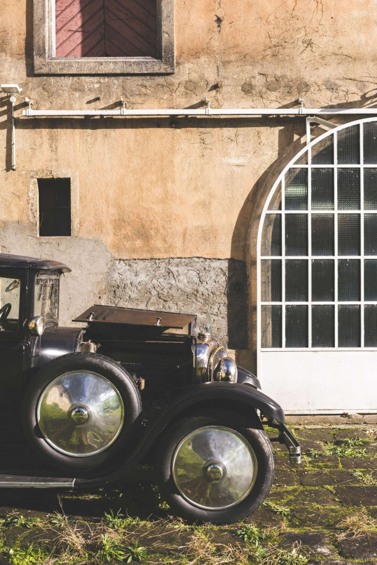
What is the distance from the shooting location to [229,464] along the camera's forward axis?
3.49 metres

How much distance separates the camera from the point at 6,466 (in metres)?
3.64

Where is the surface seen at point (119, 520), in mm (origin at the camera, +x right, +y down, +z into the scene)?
(-459, 1595, 3573)

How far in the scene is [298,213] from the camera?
6081 millimetres

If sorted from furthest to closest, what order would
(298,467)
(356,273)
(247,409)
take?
1. (356,273)
2. (298,467)
3. (247,409)

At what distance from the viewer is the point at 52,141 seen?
6.22 metres

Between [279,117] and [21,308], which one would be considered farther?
[279,117]

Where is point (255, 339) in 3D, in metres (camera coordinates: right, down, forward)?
(0.77, 0.65, 6.03)

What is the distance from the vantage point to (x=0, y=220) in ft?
20.5

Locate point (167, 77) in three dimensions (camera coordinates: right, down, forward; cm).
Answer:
(-24, -240, 617)

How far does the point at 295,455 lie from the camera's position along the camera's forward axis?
3614mm

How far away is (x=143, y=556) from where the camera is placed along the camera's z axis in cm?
314

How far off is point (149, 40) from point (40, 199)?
7.77 ft

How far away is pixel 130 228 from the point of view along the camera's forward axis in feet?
20.4

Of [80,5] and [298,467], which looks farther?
[80,5]

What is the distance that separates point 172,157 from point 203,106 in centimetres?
70

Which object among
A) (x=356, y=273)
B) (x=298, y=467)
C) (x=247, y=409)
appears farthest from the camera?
(x=356, y=273)

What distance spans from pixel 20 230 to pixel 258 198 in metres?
2.83

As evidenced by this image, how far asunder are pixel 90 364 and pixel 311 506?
1939mm

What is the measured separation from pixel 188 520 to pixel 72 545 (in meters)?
0.78

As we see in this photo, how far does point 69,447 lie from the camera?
11.7 ft

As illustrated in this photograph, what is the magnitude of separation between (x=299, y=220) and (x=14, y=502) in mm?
4089

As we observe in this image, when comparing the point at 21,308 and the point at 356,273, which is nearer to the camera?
the point at 21,308
